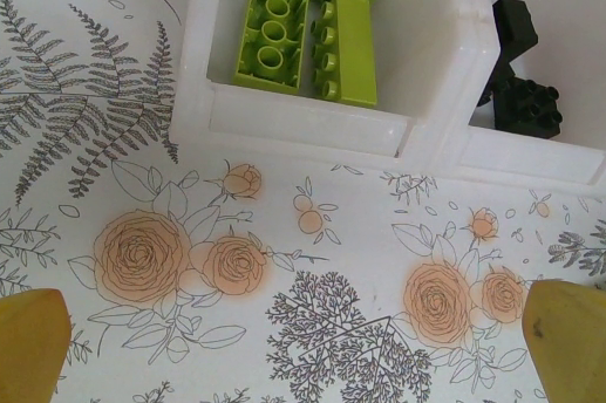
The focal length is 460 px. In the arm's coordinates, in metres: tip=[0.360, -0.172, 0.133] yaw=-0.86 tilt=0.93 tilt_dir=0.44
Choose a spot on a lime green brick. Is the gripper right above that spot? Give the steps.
Lime green brick: pixel (267, 65)
Where the gripper would land: (202, 331)
Error right in the image ≈ 0.022 m
Error up in the image ≈ 0.126 m
Image right, in the arm's axes = (cos(yaw), sin(yaw)) = (cos(-0.86), sin(-0.86)) = (0.652, -0.758)
Image up, in the arm's axes = (-sin(yaw), cos(yaw)) = (0.758, 0.652)
Move = error right × image right + error up × image up = 0.022 × (0.652, -0.758) + 0.126 × (0.758, 0.652) = (0.110, 0.065) m
Goal = tip + move = (0.360, -0.172) + (0.110, 0.065) = (0.470, -0.107) m
Length of the move = √(0.110² + 0.065²) = 0.128 m
Lined up (within 0.02 m)? 0.128 ≥ 0.02, so no
